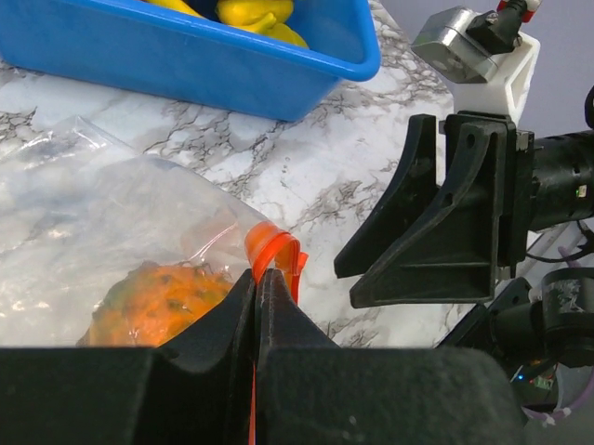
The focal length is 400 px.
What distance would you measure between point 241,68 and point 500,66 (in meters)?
0.24

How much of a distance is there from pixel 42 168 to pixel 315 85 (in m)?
0.28

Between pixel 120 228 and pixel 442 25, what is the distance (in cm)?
29.8

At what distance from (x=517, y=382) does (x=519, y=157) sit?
373 mm

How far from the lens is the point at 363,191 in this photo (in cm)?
50.8

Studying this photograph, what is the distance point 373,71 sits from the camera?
1.337 feet

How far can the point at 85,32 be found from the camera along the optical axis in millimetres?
332

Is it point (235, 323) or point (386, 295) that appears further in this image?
point (386, 295)

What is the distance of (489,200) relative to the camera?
0.22 metres

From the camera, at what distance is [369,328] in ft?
1.41

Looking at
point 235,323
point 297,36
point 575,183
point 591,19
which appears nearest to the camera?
point 235,323

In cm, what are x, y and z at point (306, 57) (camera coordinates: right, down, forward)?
(0.8, -15.1, 36.9)

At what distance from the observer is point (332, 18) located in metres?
0.48

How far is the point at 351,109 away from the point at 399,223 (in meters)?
0.33

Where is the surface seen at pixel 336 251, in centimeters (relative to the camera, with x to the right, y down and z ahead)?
(4.3, 3.2, 45.2)

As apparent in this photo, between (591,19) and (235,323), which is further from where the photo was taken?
(591,19)

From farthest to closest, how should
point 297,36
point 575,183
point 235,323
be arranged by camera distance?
1. point 297,36
2. point 575,183
3. point 235,323

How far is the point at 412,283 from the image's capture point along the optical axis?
237 millimetres

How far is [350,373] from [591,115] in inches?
11.08

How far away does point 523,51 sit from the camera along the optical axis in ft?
0.72

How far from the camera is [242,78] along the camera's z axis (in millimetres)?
407

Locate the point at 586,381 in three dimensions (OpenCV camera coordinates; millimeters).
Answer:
(376, 207, 534)

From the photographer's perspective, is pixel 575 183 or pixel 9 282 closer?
pixel 575 183
